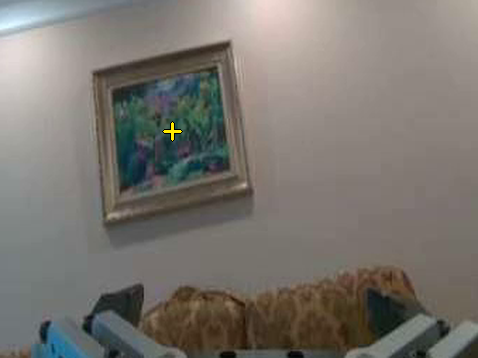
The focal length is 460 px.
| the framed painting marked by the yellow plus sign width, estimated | 0.8 m |
